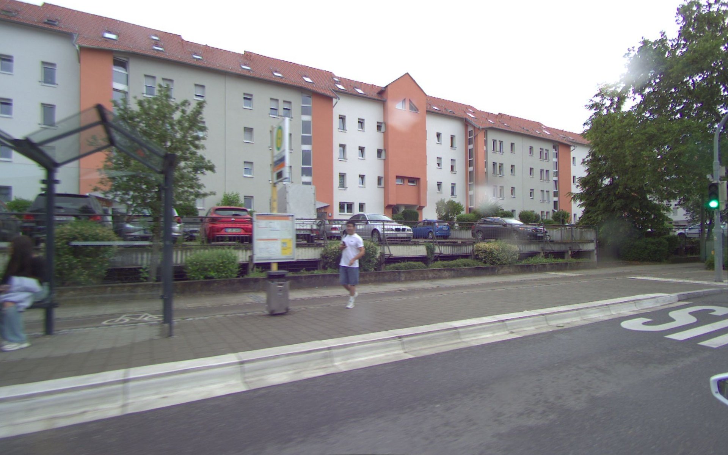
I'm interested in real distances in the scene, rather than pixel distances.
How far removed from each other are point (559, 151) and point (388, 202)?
28.6 m

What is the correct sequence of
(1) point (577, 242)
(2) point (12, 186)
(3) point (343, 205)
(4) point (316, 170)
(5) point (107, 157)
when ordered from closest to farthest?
(5) point (107, 157) → (1) point (577, 242) → (2) point (12, 186) → (4) point (316, 170) → (3) point (343, 205)

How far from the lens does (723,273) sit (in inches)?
553

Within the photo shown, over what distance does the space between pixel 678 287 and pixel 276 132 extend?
1039cm

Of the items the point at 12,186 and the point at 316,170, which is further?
the point at 316,170

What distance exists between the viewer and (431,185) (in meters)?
41.2

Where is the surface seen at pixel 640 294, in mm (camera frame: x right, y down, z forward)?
(6043, 1361, 8247)

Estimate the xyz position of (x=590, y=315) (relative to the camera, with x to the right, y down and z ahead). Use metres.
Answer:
(4.08, 1.49, 6.79)

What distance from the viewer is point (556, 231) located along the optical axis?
22.1 metres

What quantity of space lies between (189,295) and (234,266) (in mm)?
1721

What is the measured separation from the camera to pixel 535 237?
19812mm

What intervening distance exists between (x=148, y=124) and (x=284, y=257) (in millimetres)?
6218

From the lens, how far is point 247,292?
9.69m

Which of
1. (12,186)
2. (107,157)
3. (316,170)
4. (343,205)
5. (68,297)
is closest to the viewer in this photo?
(68,297)

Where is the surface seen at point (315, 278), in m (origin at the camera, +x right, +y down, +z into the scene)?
(-1.59, 1.44, 11.62)

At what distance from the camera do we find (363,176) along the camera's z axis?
36854 mm

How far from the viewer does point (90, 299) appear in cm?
867

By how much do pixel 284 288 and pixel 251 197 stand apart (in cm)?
2513

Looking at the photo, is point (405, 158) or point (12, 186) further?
point (405, 158)

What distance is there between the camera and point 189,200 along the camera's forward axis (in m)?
10.3

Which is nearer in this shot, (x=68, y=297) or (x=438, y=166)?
(x=68, y=297)

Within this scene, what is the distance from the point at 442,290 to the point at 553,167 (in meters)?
48.3

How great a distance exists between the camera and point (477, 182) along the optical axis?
42190 millimetres
